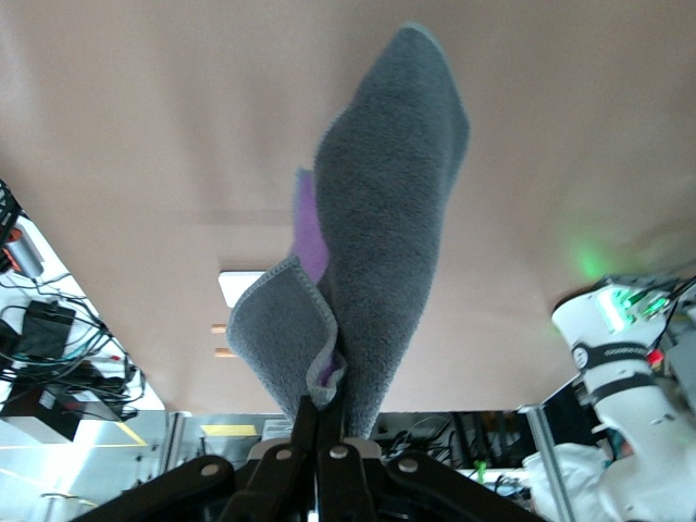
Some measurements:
How far is point (591, 241) from where the picture was taken? Use meters. A rough figure will do. Format: JSON -> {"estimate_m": 0.73}
How far is the towel at (381, 218) from where the picture was taken? Use meters. A rough figure will do. Format: JSON -> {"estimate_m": 0.18}
How far is point (566, 357) from where the picture was taken? Use meters. A rough figure will do. Format: JSON -> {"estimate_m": 1.10}
How far is point (530, 290) from where the picture was taken? Use meters. A rough figure will do. Format: JSON -> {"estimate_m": 0.84}
How far is point (265, 123) from where the picture was taken? Use meters. A rough figure will do. Format: JSON -> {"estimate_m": 0.52}
How far is point (487, 500) from where the picture was taken? Use meters. A rough figure will do. Format: JSON -> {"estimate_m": 0.09}
